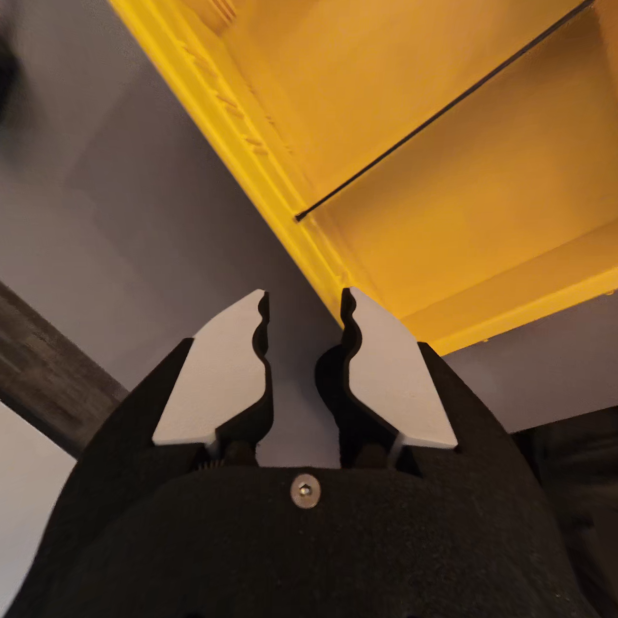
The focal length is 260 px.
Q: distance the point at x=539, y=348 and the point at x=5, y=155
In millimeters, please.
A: 531 millimeters.
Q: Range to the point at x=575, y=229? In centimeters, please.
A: 19 centimeters.
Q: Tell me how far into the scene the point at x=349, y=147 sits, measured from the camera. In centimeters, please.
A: 20 centimeters.
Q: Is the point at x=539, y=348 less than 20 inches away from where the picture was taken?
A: Yes.
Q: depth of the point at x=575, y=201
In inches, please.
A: 7 inches.
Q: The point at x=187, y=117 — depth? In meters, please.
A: 0.21 meters.
